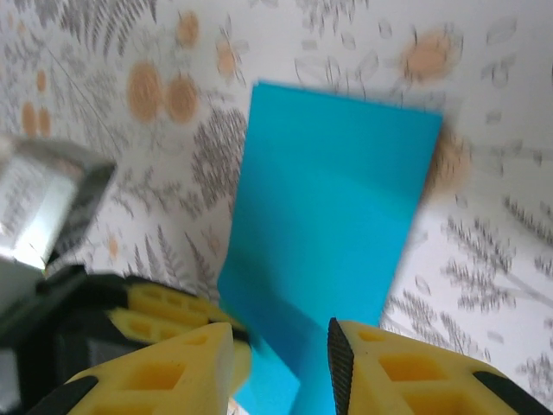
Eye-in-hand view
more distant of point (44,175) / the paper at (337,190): paper at (337,190)
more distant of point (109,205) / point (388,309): point (109,205)
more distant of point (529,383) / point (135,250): point (135,250)
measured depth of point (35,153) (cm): 11.2
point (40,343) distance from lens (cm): 11.7
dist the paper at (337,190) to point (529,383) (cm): 9.8
